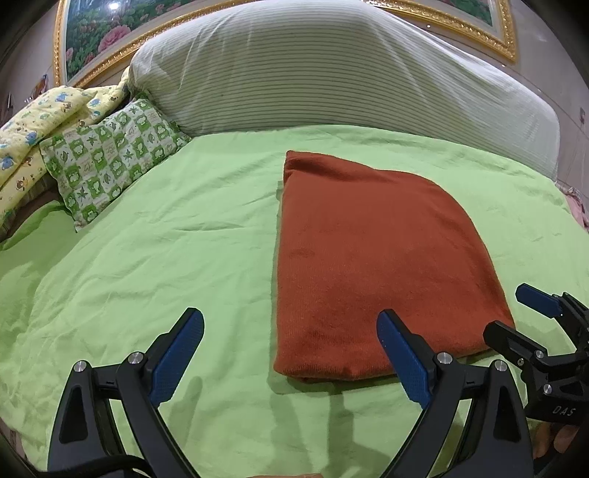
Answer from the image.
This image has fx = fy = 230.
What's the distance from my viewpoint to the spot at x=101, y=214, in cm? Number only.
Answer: 34.3
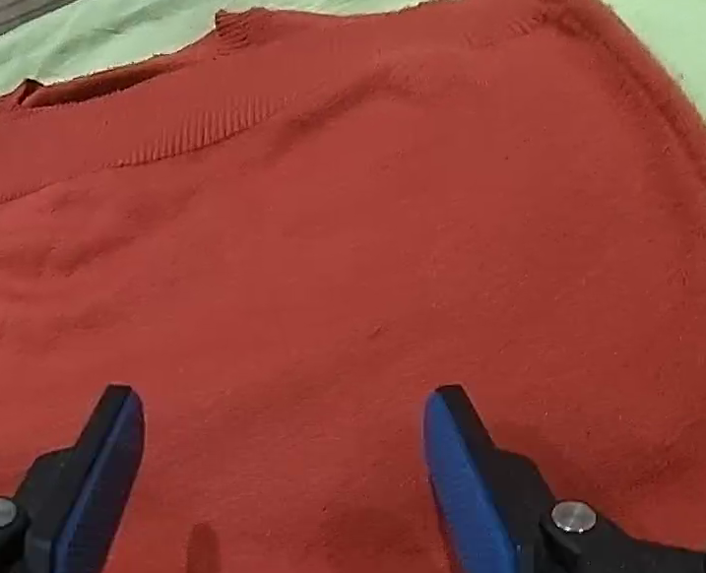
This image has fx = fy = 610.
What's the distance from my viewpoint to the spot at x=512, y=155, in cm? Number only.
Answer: 18.1
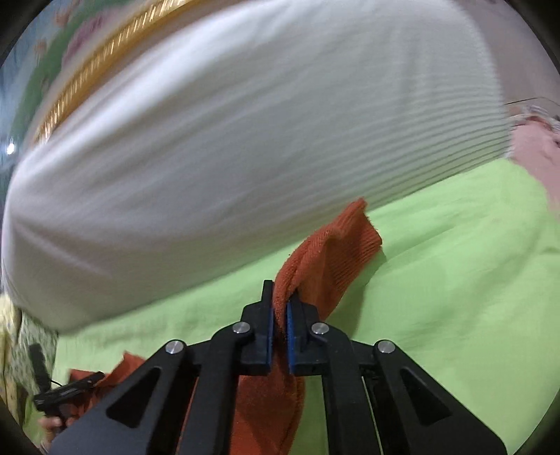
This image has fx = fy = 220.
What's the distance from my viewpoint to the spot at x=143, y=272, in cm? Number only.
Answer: 24.5
